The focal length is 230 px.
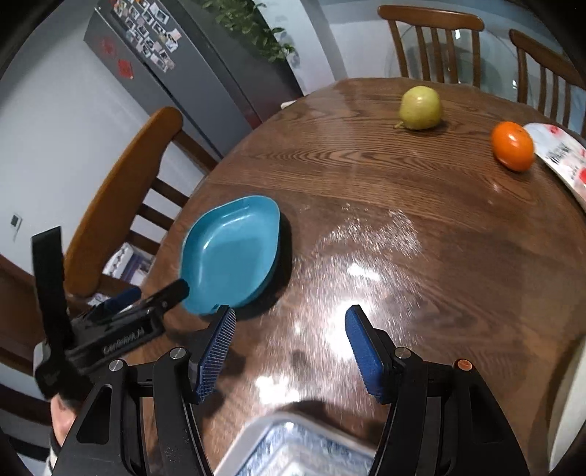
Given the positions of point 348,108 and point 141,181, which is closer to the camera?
point 348,108

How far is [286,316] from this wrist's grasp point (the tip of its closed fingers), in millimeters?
72

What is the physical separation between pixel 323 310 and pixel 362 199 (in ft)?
0.395

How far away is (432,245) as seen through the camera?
0.566ft

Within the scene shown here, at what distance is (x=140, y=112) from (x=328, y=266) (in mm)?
1765

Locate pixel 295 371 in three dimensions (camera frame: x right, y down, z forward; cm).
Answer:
(0.3, 10.1, 17.1)

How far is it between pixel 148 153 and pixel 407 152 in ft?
1.539

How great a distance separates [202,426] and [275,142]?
1.314 ft

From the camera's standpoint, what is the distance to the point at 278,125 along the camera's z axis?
362mm

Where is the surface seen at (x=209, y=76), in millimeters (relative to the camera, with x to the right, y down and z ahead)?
(-353, -756, 716)

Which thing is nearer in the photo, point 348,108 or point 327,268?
point 327,268

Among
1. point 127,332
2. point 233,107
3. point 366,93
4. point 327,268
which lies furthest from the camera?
point 233,107

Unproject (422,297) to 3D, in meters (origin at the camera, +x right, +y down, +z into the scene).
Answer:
(0.106, 0.038, 0.158)

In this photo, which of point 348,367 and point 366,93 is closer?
point 348,367

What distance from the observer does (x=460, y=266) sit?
0.505ft

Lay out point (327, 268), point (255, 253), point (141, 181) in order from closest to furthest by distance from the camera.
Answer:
point (327, 268), point (255, 253), point (141, 181)

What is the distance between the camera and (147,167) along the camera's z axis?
1.227 feet

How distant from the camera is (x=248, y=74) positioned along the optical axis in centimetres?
82.3

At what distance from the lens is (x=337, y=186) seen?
0.244 m

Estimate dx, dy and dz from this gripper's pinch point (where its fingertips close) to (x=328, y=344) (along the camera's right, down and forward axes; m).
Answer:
(0.029, 0.040, 0.042)

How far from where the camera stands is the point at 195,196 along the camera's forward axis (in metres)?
0.355

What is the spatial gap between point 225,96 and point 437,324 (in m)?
1.088

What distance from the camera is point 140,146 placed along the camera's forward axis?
35.5cm

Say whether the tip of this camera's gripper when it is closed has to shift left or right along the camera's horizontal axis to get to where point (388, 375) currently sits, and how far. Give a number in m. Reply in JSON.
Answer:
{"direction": "right", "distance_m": 0.035}

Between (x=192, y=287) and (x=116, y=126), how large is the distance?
5.359 feet

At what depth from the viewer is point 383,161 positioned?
235mm

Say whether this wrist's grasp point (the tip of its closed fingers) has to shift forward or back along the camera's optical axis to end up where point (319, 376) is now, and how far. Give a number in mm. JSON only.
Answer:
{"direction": "forward", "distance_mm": 31}
